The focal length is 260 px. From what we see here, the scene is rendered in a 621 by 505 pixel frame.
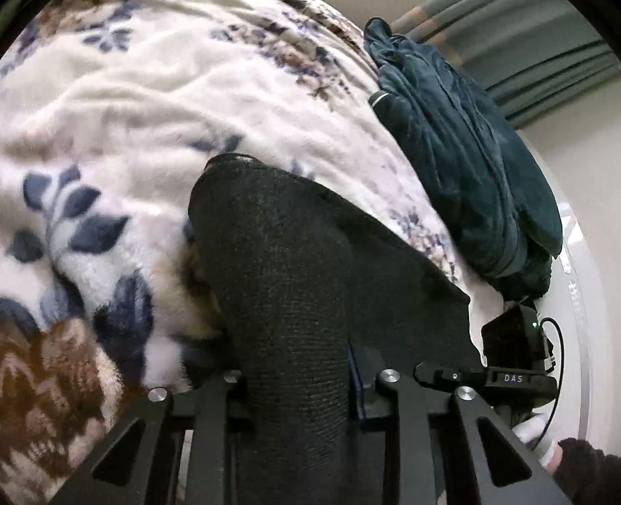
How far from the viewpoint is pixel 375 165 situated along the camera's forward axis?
30.9 cm

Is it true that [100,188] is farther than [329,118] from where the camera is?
No

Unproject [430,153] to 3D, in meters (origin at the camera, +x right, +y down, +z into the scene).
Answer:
(0.215, -0.178, 0.393)

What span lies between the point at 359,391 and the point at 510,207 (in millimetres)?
524

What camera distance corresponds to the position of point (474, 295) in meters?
0.449

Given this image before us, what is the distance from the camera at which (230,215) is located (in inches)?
3.64

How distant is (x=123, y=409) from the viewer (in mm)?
68

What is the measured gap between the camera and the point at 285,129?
0.208m

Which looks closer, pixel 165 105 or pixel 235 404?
pixel 235 404

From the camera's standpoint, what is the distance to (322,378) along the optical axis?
0.077 metres

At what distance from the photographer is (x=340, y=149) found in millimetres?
261

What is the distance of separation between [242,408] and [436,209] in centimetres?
44.4

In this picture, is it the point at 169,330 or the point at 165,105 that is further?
the point at 165,105

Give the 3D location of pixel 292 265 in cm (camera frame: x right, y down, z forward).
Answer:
(-0.6, 0.5, 9.1)

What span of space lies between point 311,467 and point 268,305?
0.058 meters

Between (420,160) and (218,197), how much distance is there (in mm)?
407

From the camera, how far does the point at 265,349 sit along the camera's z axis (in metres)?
0.077

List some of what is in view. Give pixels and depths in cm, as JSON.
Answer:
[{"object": "small dark knit garment", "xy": [308, 277], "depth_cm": 9.2}]
